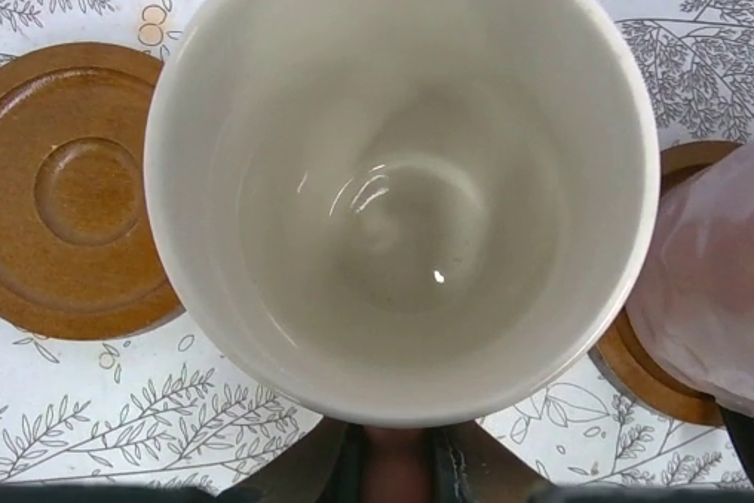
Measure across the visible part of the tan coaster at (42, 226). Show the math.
Actual span ≈ 10.4 cm
Edges: (40, 51), (63, 338)
Span in the image = √((63 − 40)² + (338 − 51)²) = 288 px
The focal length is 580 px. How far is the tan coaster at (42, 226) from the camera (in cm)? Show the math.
Depth = focal length × actual span / span in the image = 580 × 10.4 / 288 = 20.9 cm
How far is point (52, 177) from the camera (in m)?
0.21
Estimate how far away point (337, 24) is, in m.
0.11
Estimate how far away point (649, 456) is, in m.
0.23
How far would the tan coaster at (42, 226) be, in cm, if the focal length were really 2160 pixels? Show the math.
Depth = focal length × actual span / span in the image = 2160 × 10.4 / 288 = 78.0 cm
